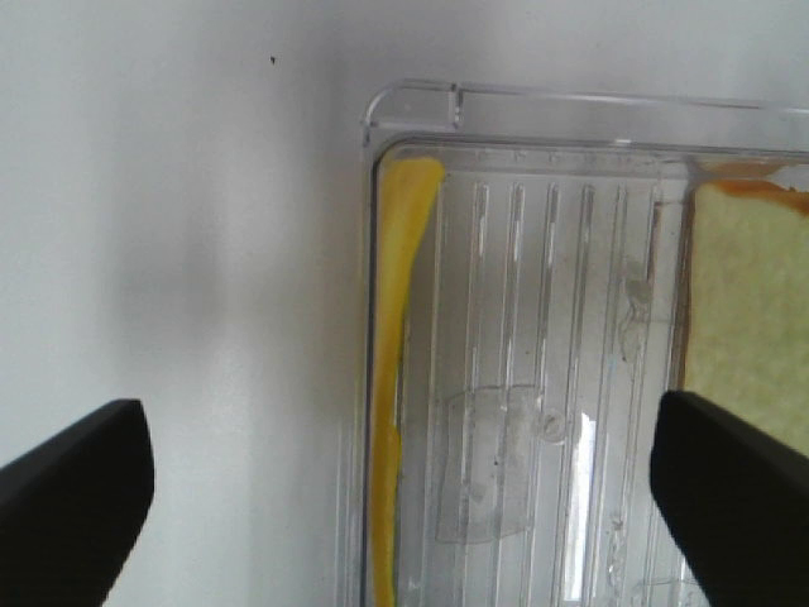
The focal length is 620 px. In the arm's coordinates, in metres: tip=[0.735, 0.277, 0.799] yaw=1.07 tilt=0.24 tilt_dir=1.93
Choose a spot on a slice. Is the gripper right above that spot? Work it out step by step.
Slice: pixel (748, 283)
Spot straight below the gripper: (362, 339)
Gap right in the image: about 0.101 m
Gap up in the image: about 0.021 m
Image right, in the arm's axes = (cos(yaw), sin(yaw)) = (cos(1.07), sin(1.07)) = (0.480, 0.877)
Image up, in the arm's axes = (-sin(yaw), cos(yaw)) = (-0.877, 0.480)
Move = gap right * image right + gap up * image up = 0.101 * (0.480, 0.877) + 0.021 * (-0.877, 0.480) = (0.030, 0.099) m
Target = tip + move = (0.735, 0.277) + (0.030, 0.099) = (0.765, 0.376) m
Length of the move = sqrt(0.030^2 + 0.099^2) = 0.103 m
Lined up (within 0.02 m)? 0.103 >= 0.02, so no
